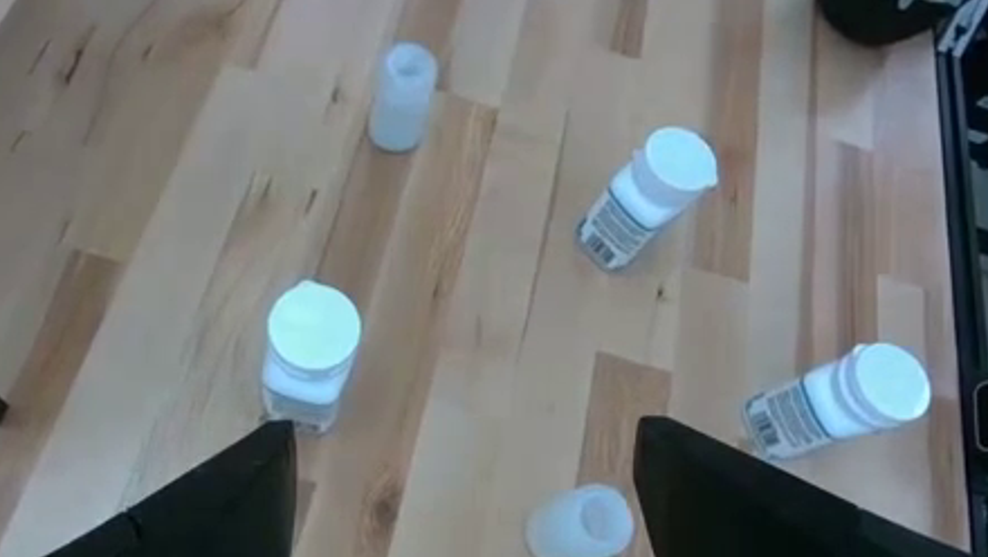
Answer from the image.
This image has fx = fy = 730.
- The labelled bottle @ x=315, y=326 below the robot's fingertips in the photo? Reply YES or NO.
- NO
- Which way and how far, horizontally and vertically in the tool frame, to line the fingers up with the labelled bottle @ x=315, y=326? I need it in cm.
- 4.6cm to the left, 4.8cm down
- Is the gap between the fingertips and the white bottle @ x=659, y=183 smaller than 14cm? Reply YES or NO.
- NO
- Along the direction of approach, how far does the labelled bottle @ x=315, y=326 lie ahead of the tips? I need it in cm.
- Approximately 18.9cm
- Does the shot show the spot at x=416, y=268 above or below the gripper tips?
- Above
